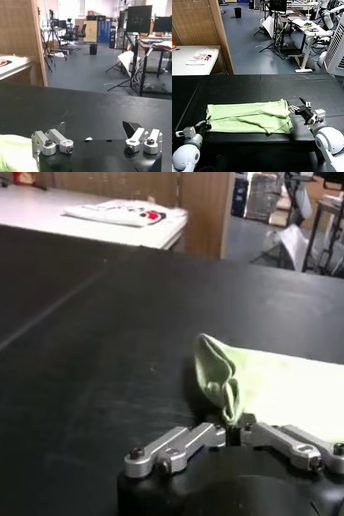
Q: What depth would a depth sensor at the camera report for the point at 110,192? Reply in plain English.
A: It's roughly 1.305 m from the lens.
Q: Say the depth of the point at 278,256. Reply in plain English.
A: The camera is 3.378 m from the point at 278,256.
Q: Is it the point at 3,275 or the point at 113,433 that's closer to the camera? Reply in plain English.
A: Should be the point at 113,433.
Q: Calculate the distance from the point at 141,432 to the point at 72,249. Reply in plain English.
A: Looks like 0.428 m.
Q: Distance, the point at 66,290 to the point at 278,256? Reply in plain English.
A: Close to 3.393 m.
Q: For the point at 141,432 and the point at 66,290, whose distance to the camera is larger? Reply in plain English.
A: It would be the point at 66,290.
